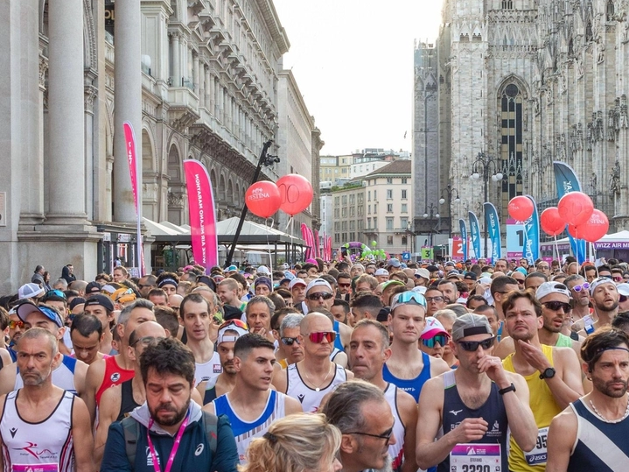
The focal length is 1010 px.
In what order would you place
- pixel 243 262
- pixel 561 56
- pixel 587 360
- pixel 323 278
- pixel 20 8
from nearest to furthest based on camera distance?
1. pixel 587 360
2. pixel 323 278
3. pixel 20 8
4. pixel 243 262
5. pixel 561 56

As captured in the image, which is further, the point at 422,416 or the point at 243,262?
the point at 243,262

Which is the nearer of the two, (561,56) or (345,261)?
(345,261)

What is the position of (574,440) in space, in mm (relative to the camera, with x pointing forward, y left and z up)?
(4480, -1175, -928)

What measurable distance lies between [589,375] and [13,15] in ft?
50.1

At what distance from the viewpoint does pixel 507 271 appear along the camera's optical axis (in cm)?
1914

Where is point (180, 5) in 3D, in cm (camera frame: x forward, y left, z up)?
(3807, 483, 844)

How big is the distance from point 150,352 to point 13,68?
47.0ft

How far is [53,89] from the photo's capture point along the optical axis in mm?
19249

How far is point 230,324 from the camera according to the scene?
7.13 m

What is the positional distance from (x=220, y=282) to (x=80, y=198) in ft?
24.5

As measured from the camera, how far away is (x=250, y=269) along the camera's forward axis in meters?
28.7

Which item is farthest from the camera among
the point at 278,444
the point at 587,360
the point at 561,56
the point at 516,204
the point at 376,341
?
the point at 561,56

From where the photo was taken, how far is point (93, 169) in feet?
89.1

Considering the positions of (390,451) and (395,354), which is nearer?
(390,451)

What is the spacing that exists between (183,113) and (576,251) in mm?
16292

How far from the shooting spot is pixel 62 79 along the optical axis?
19.2m

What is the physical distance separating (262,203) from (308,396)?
13799 millimetres

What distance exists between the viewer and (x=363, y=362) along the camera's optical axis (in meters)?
5.98

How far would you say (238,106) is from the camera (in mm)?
57337

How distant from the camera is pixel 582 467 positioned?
14.8 ft

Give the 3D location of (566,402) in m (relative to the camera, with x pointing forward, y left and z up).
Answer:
(5.70, -1.45, -0.96)

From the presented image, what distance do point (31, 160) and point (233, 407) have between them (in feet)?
46.1
